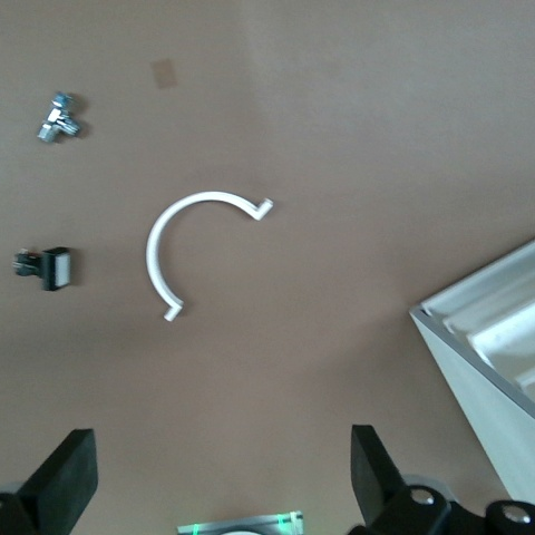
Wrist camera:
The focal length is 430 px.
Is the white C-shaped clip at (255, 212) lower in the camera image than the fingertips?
No.
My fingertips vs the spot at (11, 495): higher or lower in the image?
Higher.
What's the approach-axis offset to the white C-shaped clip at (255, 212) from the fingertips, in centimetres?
37.3 centimetres.
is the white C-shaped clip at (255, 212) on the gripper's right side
Yes.
